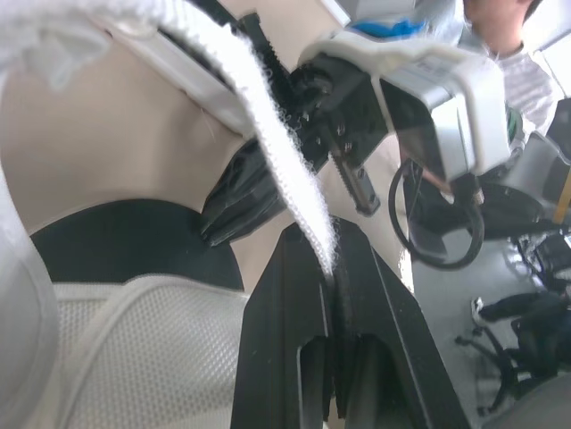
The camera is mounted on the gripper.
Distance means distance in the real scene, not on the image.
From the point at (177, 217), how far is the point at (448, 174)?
roughly 0.116 m
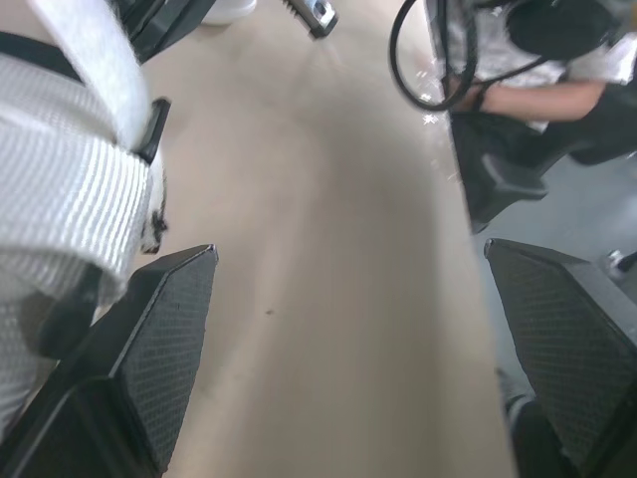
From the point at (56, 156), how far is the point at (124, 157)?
roughly 0.012 m
